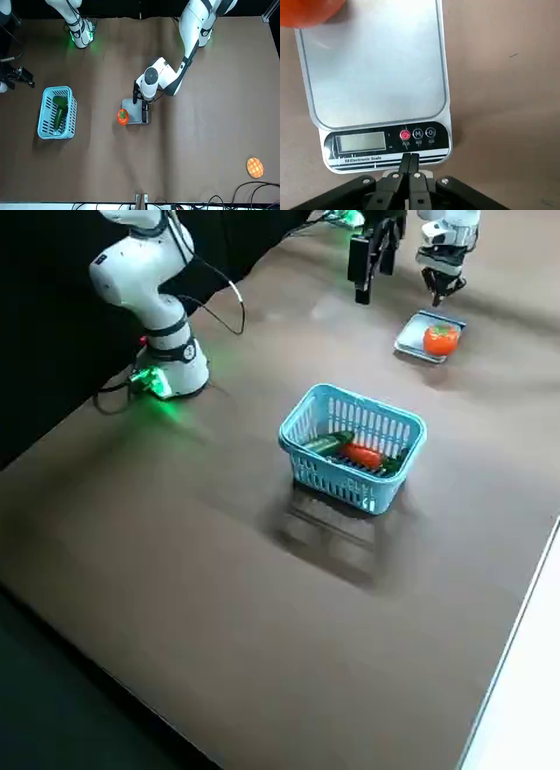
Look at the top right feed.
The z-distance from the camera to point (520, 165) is 223 millimetres.
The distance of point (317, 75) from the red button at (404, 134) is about 108 millimetres.
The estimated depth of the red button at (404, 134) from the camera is 193 millimetres.
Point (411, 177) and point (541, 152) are 201 millimetres apart.
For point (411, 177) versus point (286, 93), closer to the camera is point (411, 177).
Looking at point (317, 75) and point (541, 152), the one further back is point (541, 152).
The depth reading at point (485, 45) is 208 millimetres.
